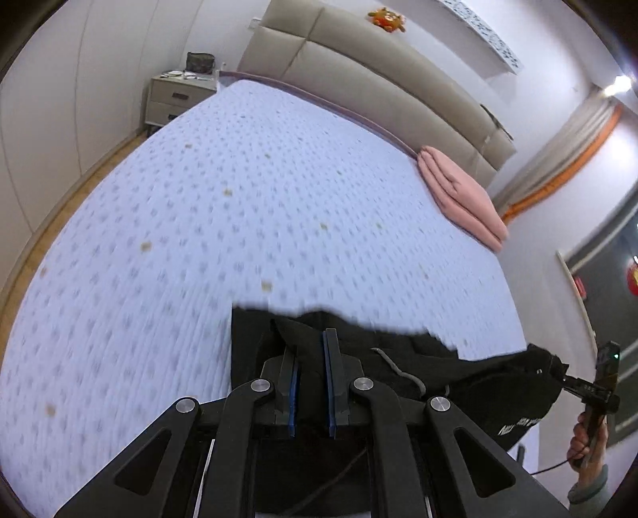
what is distance between point <482, 188> and the bed at <239, 199>
Answer:
The distance is about 158.7 cm.
What's the as-the-crow-flies distance from the beige headboard at <359, 67> to point <150, 212>?
Answer:
Somewhere around 132.4 cm.
I need to know: is the folded pink blanket at <458, 195> over 170 cm from the camera? (yes/no)
Answer:
No.
Where in the image do you see a nightstand, and how far from the camera (in centimetres)?
Answer:
<179, 95>, 100.0 cm
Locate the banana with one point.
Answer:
There isn't a banana in this view.
